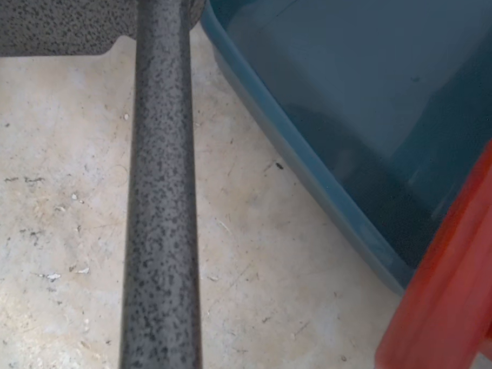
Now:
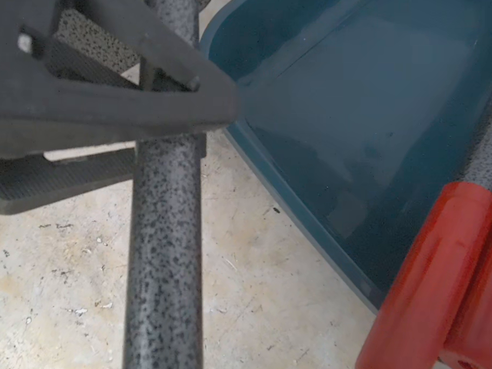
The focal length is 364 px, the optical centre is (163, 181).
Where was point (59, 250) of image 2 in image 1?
[28, 207]
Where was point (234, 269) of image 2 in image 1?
[228, 233]
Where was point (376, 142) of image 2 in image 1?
[397, 89]
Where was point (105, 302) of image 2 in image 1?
[80, 267]
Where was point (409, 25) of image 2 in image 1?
out of view
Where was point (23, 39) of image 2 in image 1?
moved
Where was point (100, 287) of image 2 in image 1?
[76, 250]
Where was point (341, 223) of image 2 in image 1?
[353, 183]
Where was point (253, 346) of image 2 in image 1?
[247, 318]
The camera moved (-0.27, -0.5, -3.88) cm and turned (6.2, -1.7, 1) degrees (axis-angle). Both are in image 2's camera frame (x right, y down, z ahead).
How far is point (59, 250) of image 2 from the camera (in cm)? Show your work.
Same point in image 1: (28, 207)
Lens distortion: small, but non-square pixels can throw off triangulation
Depth by eye ≈ 29.2 cm
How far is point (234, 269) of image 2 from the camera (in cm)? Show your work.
Same point in image 1: (228, 233)
Lens distortion: small, but non-square pixels can throw off triangulation
Depth by eye ≈ 26.7 cm
